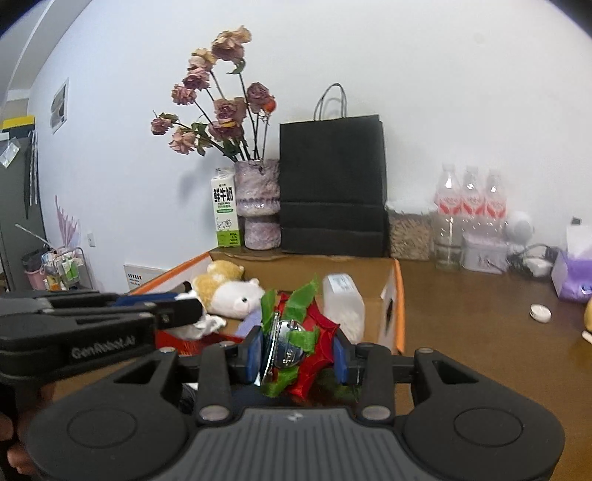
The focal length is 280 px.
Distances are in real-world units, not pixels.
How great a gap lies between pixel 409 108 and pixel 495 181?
280 millimetres

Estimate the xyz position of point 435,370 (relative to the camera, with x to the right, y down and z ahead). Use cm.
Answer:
(4.3, 3.2, 7.3)

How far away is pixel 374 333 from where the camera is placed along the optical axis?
344 mm

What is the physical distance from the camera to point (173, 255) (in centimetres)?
106.8

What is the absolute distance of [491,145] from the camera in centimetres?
51.0

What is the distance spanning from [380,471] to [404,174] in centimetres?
70.6

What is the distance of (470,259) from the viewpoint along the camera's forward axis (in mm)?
515

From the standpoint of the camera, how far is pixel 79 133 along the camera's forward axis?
1116mm

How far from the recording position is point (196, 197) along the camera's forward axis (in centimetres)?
92.1

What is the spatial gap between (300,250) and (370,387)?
0.628 m

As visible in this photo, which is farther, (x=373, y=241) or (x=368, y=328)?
(x=373, y=241)

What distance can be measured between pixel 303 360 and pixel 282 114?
745 mm

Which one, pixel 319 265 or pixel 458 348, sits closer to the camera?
pixel 458 348

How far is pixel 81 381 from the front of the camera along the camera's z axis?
254mm

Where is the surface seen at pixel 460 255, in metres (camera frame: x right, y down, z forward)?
(0.358, -0.025, 0.526)

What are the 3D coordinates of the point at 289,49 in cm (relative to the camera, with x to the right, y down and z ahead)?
(-2.0, -62.8, 61.3)

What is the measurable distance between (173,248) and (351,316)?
3.104ft

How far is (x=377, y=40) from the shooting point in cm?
51.7

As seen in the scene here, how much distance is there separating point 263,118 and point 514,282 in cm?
62.5

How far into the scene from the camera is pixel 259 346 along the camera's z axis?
121mm

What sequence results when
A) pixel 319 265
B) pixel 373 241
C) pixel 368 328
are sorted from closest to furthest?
pixel 368 328 < pixel 319 265 < pixel 373 241

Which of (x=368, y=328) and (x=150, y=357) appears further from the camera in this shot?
(x=368, y=328)

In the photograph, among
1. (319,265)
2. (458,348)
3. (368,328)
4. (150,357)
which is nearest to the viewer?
(150,357)
